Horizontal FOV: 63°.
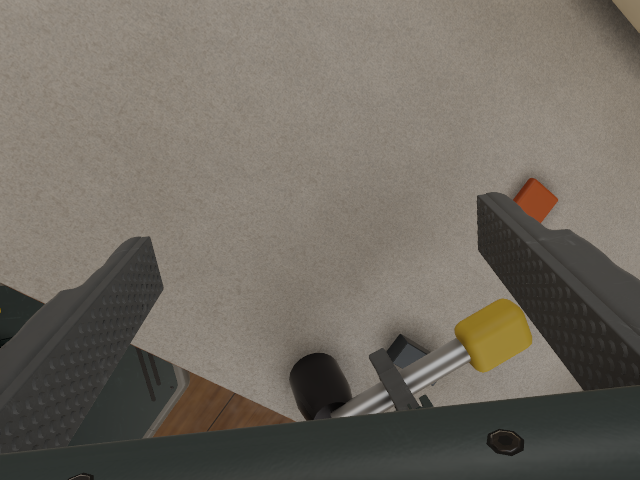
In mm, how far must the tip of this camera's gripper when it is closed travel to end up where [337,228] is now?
513

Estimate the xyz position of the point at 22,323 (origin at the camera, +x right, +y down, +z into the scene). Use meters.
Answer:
(-0.650, 0.182, 1.133)

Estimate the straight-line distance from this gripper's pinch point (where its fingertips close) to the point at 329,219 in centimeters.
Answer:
50.6

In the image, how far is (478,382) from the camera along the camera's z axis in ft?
2.856

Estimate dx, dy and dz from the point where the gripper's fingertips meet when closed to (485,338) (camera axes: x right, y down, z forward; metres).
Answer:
(0.213, 0.124, 0.453)

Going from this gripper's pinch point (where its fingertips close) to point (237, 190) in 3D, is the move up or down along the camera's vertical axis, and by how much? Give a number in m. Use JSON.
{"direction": "up", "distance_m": 0.065}

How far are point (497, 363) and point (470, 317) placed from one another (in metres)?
0.068

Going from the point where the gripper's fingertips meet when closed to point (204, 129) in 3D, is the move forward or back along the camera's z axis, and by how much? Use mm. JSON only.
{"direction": "forward", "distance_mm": 428}

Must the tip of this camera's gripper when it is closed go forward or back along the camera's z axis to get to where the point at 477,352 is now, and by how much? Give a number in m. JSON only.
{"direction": "forward", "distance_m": 0.458}

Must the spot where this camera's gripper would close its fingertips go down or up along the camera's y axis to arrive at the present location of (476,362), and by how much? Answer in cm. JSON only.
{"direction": "down", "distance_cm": 15.8}

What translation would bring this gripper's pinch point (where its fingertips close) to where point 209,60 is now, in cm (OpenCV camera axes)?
(-12.9, -21.4, 40.5)

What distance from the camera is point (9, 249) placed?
62.3 cm

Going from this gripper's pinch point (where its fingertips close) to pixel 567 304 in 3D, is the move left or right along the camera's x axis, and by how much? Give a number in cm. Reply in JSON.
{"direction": "right", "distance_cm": 6.3}

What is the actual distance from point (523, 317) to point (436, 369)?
130mm

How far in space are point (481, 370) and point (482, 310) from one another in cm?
7.8

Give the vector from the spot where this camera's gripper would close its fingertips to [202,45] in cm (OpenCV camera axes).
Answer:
(-13.5, -22.9, 39.8)

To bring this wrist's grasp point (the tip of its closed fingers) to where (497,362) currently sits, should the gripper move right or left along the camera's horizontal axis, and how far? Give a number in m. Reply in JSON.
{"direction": "right", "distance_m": 0.234}

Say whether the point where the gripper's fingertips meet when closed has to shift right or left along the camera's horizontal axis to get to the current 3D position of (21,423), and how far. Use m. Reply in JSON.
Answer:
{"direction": "left", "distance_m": 0.064}

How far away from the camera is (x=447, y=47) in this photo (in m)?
0.680

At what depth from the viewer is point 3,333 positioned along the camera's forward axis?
3.704ft
